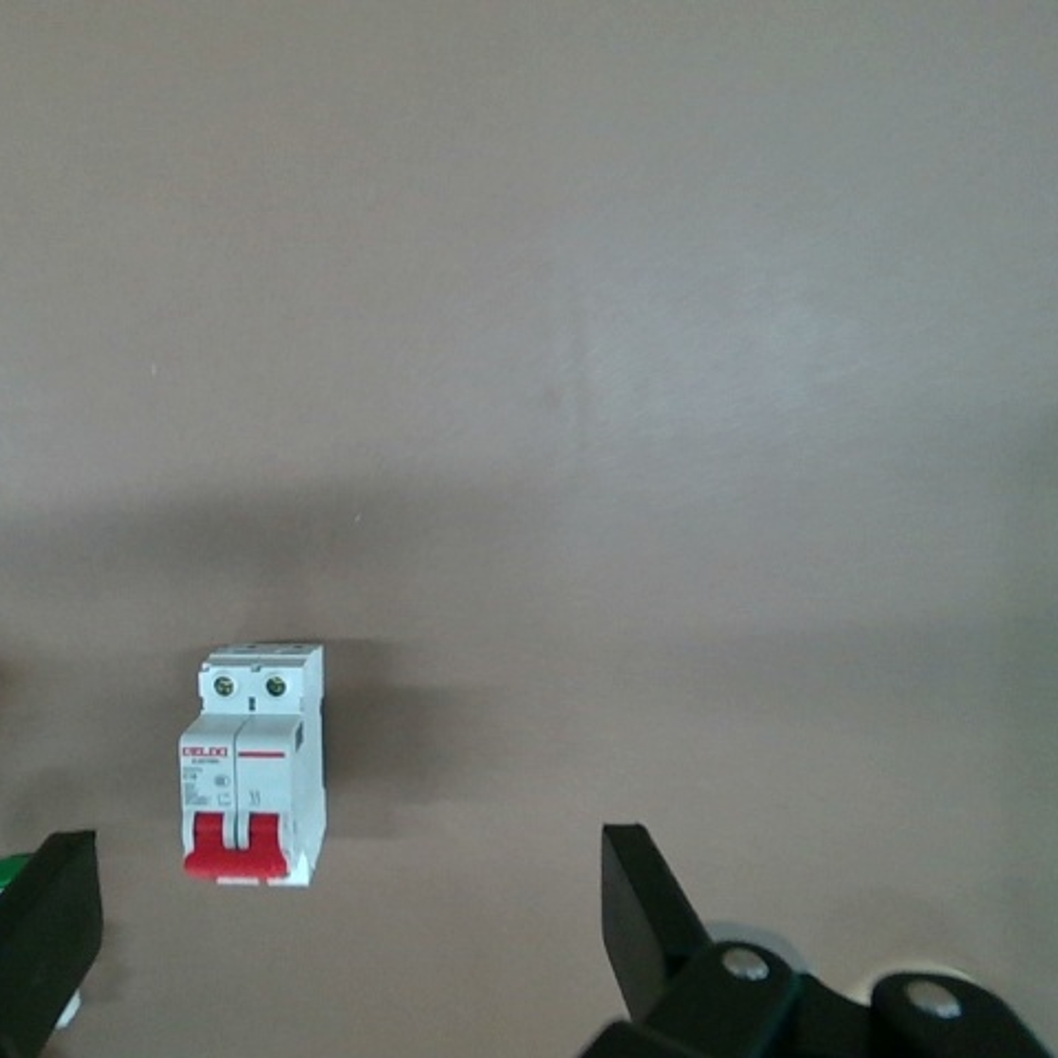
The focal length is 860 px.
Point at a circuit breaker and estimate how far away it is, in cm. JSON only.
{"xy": [252, 750], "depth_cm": 27.3}
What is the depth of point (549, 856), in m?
0.336
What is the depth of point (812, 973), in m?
0.332
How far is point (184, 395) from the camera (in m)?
0.329
